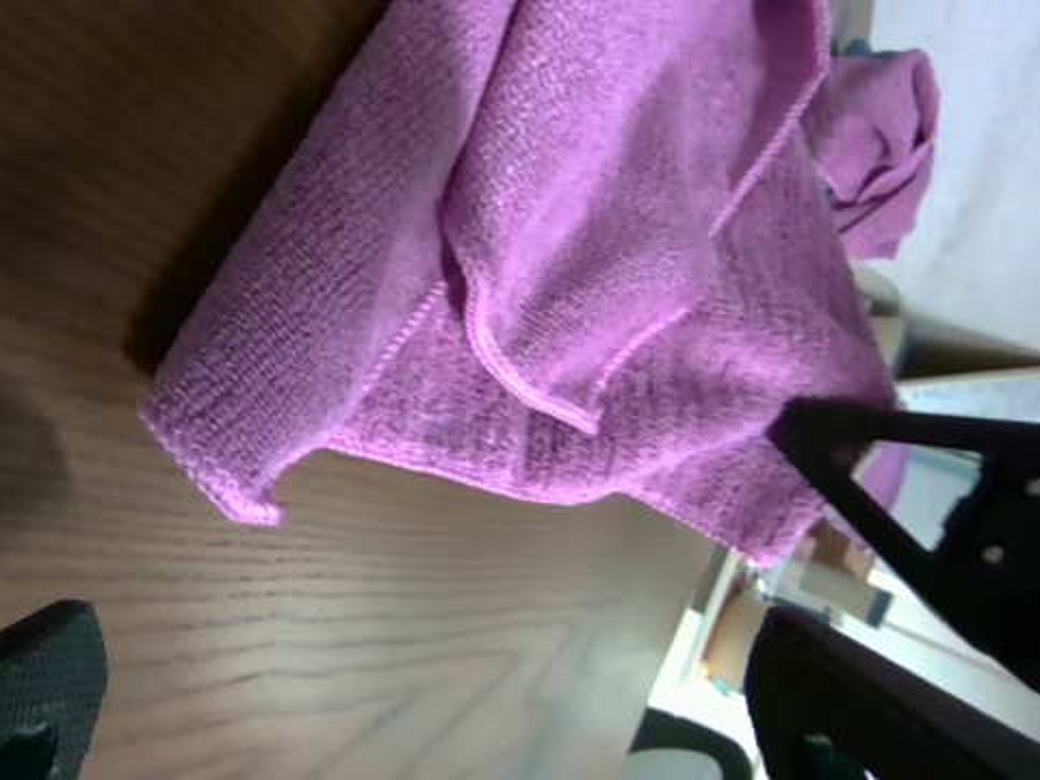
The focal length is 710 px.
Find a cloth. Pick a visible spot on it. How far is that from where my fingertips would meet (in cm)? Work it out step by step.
Where the fingertips would meet: at (411, 640), depth ≈ 9.5 cm
Cloth: at (874, 111), depth ≈ 43.4 cm
Forward = object depth - fingertip depth = 43.4 - 9.5 = 33.9 cm
Right of the fingertips ≈ 28.4 cm
Down from the fingertips ≈ -20.8 cm
Straight-line distance = √(forward² + right² + down²) = √(33.9² + 28.4² + (-20.8)²) = 48.9 cm
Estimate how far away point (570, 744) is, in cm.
55.7
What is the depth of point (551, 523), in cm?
32.8
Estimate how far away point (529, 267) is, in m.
0.176
